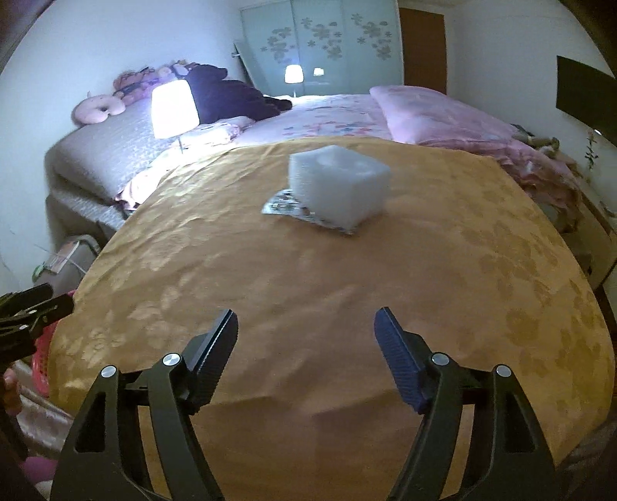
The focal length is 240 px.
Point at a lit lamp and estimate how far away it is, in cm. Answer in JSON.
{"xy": [174, 110], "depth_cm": 57.5}
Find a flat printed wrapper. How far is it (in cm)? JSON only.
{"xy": [284, 206], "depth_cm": 22.2}
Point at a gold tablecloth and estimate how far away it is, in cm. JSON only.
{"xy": [309, 278], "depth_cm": 17.1}
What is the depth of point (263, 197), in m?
0.258
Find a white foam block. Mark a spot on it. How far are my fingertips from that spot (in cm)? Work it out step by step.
Where the fingertips would meet: pixel (308, 319), depth ≈ 12.9 cm
White foam block: pixel (338, 189), depth ≈ 17.6 cm
Forward = object depth − fingertip depth = 17.6 − 12.9 = 4.7 cm
Right of the fingertips ≈ 2.3 cm
Down from the fingertips ≈ -8.6 cm
Distance = √(forward² + right² + down²) = √(4.7² + 2.3² + (-8.6)²) = 10.1 cm
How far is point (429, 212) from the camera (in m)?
0.214
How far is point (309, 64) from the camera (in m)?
2.580
